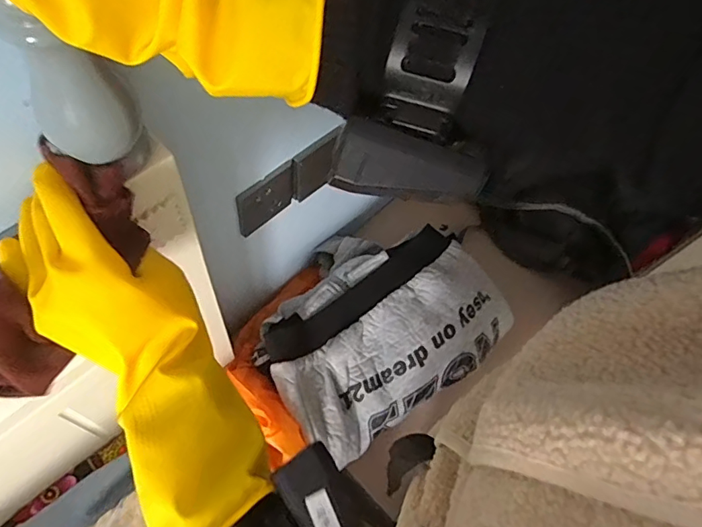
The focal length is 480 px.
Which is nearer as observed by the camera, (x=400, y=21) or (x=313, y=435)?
(x=400, y=21)

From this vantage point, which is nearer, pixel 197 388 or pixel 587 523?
pixel 587 523

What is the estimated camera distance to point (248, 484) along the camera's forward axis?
0.269 meters

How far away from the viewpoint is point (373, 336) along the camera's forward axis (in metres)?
0.758

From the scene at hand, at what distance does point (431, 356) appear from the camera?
75.0 cm

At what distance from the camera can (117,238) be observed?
305 mm

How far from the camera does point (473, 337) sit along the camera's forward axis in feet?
2.544

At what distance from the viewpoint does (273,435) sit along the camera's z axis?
2.127 feet

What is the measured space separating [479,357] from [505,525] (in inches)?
22.37

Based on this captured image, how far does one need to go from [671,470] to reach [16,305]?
0.348m

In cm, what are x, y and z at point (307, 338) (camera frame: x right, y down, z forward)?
(-6.9, 11.4, 74.1)

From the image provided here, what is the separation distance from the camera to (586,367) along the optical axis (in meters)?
0.257

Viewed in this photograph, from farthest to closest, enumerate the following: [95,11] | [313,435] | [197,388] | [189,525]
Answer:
[313,435] > [197,388] > [189,525] > [95,11]

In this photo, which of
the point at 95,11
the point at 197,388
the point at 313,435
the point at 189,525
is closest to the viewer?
the point at 95,11

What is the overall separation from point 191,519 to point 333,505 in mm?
76

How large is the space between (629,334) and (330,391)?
20.78 inches

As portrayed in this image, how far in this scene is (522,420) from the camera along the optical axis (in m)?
0.231

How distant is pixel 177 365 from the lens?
29.8 centimetres

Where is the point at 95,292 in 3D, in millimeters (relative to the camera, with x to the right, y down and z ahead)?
(-155, 17, 281)

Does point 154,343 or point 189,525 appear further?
point 154,343

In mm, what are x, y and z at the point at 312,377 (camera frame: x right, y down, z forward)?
(-60, 170, 725)

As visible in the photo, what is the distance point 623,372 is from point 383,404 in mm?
529

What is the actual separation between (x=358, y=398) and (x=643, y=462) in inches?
23.32
